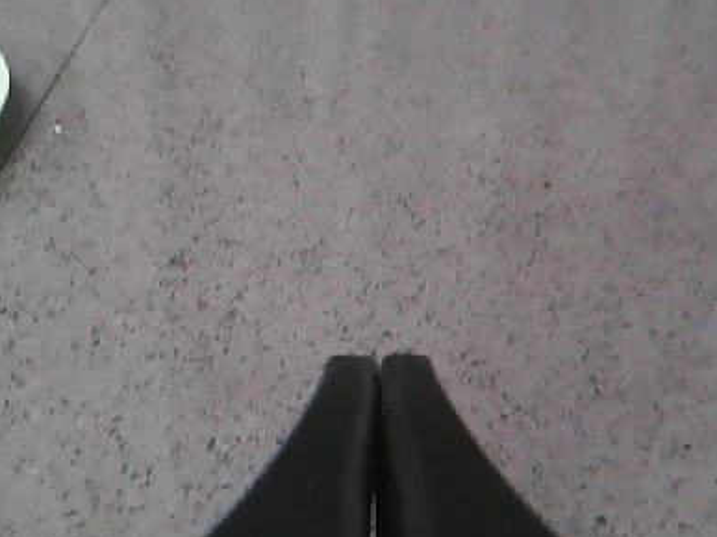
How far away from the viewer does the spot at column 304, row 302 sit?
35 centimeters.
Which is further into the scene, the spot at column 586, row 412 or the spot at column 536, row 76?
The spot at column 536, row 76.
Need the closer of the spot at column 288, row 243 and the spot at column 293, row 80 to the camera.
The spot at column 288, row 243.
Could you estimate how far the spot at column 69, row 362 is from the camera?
32 centimeters.
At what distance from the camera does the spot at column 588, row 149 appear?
44 centimeters.
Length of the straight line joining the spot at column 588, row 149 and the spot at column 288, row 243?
16 centimeters.
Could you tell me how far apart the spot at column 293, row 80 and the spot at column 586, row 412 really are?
24 centimeters.
